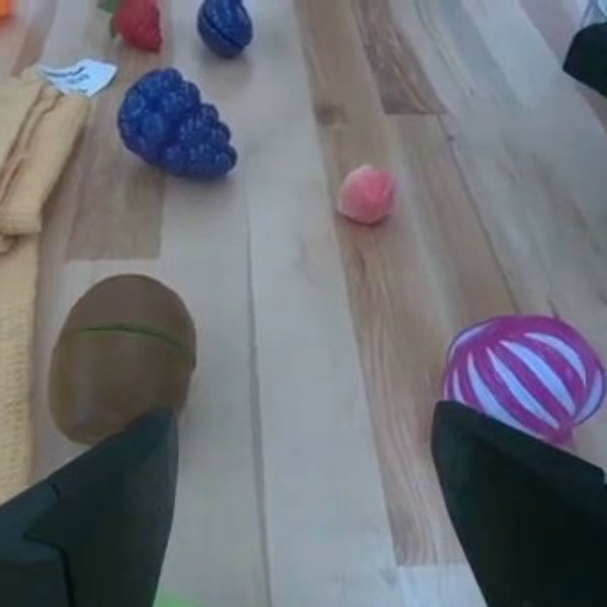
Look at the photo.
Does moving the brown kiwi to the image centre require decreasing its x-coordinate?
no
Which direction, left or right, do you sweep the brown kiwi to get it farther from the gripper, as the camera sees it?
left
